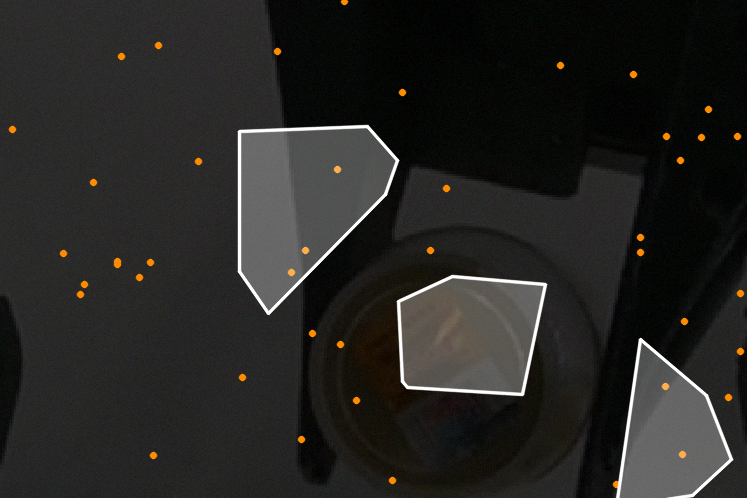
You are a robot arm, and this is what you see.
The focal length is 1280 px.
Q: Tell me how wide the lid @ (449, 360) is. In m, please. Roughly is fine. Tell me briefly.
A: Close to 0.04 metres.
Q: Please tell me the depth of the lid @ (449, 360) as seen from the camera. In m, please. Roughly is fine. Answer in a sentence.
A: It's 0.20 metres away.
